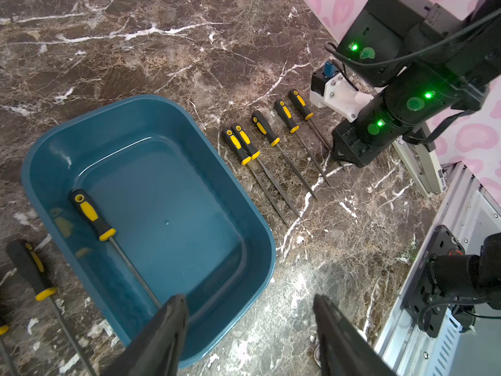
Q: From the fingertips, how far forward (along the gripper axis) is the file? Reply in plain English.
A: The forward offset of the file from the gripper's fingertips along the tool axis is 0.134 m.
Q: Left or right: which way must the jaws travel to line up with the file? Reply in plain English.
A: Relative to the gripper, the file is on the left.
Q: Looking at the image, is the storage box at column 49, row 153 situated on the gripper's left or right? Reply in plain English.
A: Relative to the gripper, the storage box is on the left.
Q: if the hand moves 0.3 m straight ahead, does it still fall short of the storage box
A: No.
